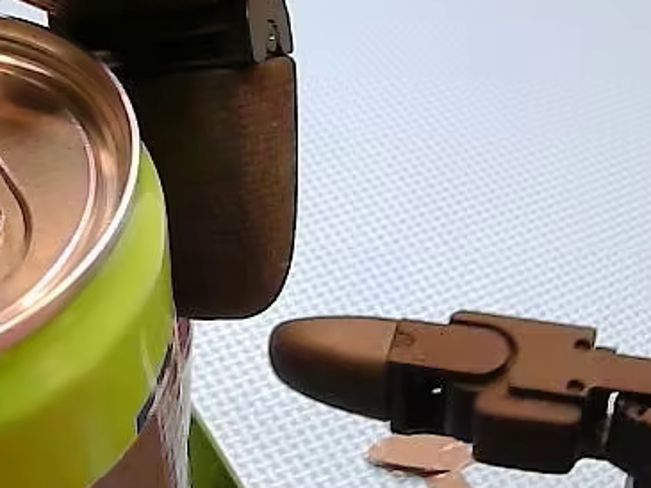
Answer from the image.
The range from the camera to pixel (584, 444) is 23 centimetres.
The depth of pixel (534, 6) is 57 centimetres.
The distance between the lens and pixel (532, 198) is 47 centimetres.
